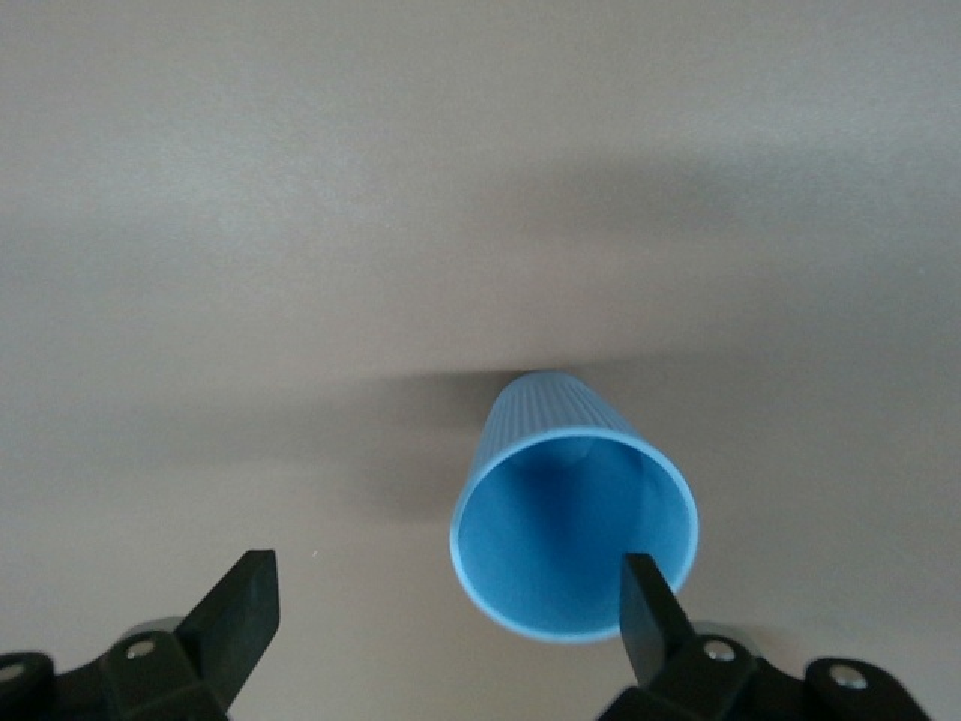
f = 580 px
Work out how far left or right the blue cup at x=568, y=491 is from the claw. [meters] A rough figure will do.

About 0.05 m right.

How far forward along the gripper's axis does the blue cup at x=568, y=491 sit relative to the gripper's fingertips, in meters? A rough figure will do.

Roughly 0.12 m ahead of the tips.

